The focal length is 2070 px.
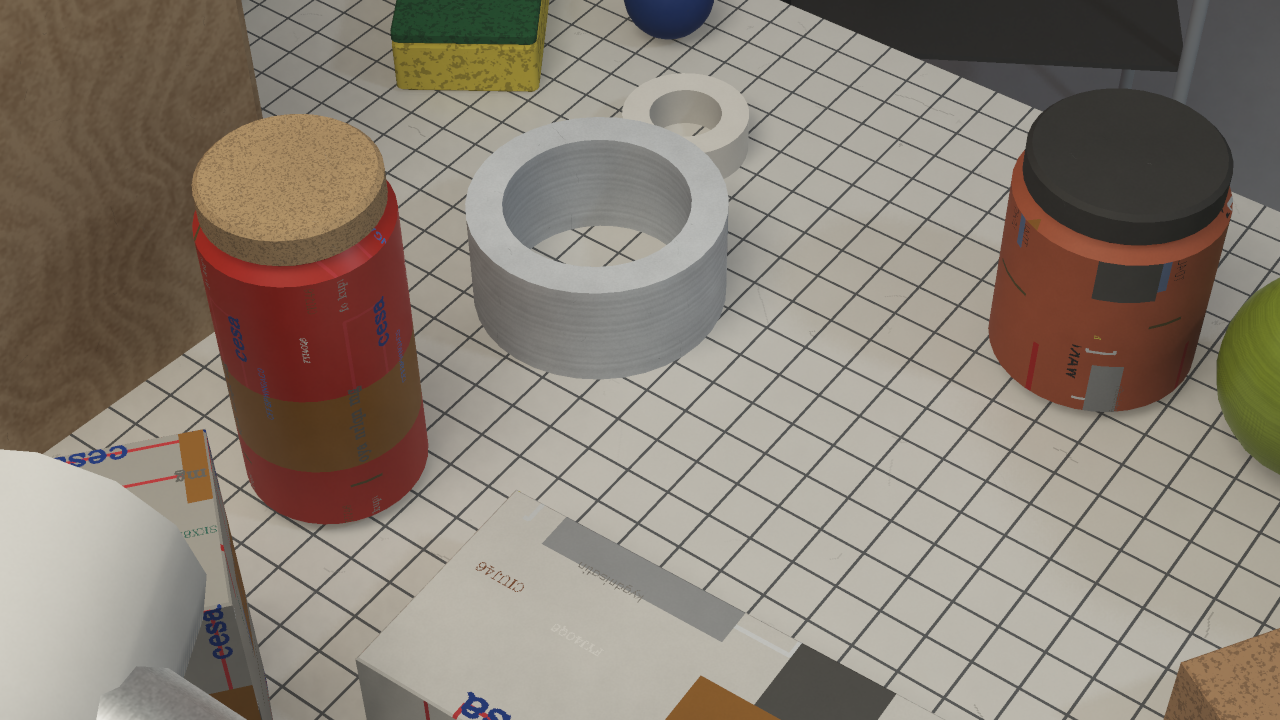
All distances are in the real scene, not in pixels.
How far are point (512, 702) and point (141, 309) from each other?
0.792 ft

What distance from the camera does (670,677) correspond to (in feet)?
2.226

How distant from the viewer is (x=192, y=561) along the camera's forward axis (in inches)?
17.00

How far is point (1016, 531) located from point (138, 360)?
0.348m

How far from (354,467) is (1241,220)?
39.9 cm

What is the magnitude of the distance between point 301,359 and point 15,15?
14.8cm

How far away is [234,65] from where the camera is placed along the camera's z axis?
78.0 centimetres

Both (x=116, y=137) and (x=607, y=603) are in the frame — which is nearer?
(x=607, y=603)

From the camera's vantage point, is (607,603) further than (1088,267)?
No

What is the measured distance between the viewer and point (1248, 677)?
26.43 inches

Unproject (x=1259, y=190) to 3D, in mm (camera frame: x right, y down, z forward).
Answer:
(598, -164, 1998)

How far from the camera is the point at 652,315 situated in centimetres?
80.7

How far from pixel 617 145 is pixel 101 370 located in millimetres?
226

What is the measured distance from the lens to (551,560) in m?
0.713

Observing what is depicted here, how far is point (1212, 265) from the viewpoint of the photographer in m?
0.767

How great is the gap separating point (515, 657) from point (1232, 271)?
0.366m

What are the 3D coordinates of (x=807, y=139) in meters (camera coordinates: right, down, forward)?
(0.075, -0.099, 0.927)

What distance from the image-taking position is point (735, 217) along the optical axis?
891 millimetres

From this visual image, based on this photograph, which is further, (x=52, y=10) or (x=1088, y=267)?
(x=1088, y=267)

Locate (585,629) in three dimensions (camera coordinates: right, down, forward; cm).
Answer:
(-1.8, 9.0, 69.2)

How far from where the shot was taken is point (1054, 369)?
795 mm
